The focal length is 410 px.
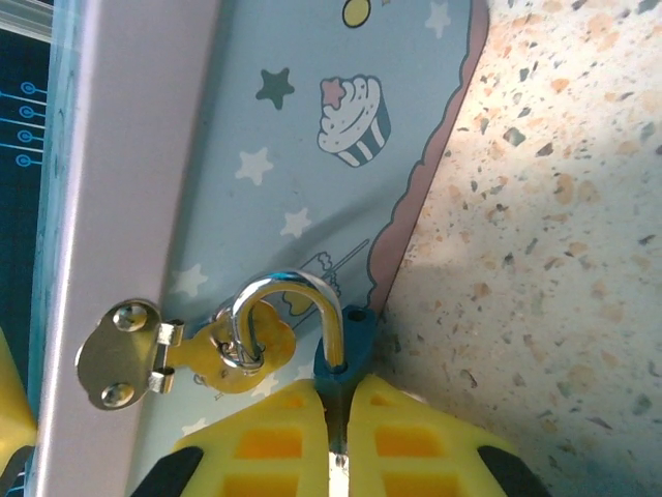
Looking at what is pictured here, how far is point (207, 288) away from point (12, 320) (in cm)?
66.7

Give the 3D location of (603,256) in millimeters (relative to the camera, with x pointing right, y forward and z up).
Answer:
(46, 69, -1)

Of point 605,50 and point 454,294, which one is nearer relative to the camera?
point 605,50

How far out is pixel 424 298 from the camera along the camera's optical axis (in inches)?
3.91

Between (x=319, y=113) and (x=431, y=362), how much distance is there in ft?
0.20

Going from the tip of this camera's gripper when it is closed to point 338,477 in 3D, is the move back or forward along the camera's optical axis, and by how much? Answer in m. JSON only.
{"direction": "forward", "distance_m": 0.022}

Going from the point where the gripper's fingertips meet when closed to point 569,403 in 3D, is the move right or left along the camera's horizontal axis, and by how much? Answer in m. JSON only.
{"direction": "right", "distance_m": 0.041}

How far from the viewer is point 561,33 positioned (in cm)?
7.7

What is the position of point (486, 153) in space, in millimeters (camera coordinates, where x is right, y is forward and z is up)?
(34, 88, 21)

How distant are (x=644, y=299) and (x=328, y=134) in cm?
6.1

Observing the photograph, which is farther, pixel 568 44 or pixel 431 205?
pixel 431 205

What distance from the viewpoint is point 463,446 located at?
63 mm

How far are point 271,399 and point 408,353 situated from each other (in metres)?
0.04

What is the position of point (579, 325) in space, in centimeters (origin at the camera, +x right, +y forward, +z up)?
(4.4, 7.1, -1.3)

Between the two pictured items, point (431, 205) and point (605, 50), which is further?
point (431, 205)

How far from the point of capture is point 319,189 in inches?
3.27

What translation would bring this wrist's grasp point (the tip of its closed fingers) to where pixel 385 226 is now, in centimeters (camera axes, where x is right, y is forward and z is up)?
(1.1, 0.4, 4.1)

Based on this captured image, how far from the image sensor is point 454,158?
0.309 feet

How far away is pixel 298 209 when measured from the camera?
0.08 meters

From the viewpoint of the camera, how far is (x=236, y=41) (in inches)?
2.50

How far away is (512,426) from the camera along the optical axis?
80 millimetres

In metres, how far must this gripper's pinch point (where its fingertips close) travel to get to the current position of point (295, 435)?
0.02

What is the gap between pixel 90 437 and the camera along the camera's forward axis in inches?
3.06

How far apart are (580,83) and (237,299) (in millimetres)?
75
